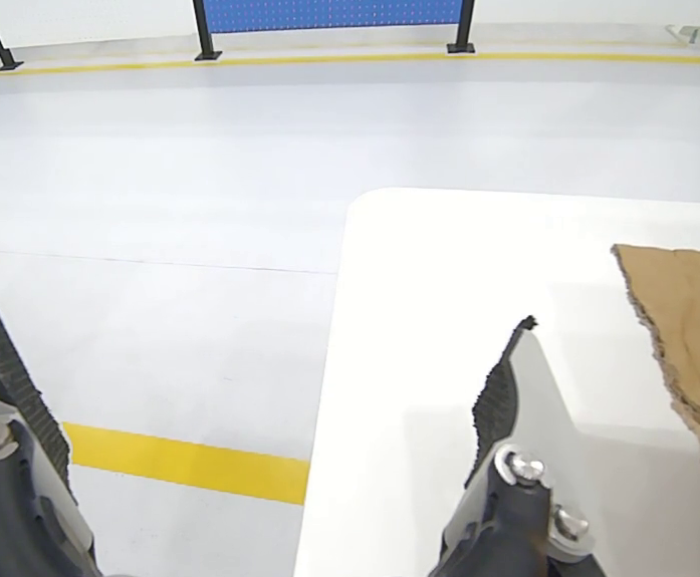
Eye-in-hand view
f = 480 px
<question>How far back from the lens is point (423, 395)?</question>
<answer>Roughly 34 cm.</answer>
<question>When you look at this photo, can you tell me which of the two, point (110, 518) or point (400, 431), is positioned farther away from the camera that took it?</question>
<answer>Point (110, 518).</answer>
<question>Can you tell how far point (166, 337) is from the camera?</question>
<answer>Roughly 124 cm.</answer>
